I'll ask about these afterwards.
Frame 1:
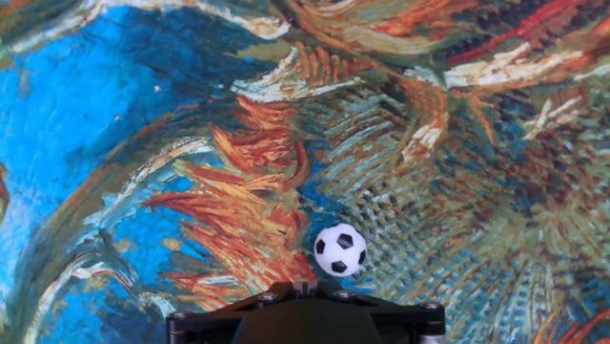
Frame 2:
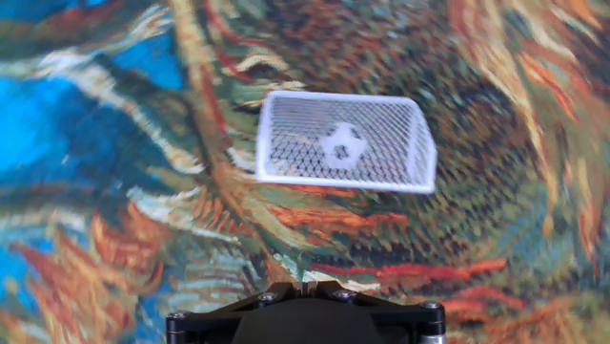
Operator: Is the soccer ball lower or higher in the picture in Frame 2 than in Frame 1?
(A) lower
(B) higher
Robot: B
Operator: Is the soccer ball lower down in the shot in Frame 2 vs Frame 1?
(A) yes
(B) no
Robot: B
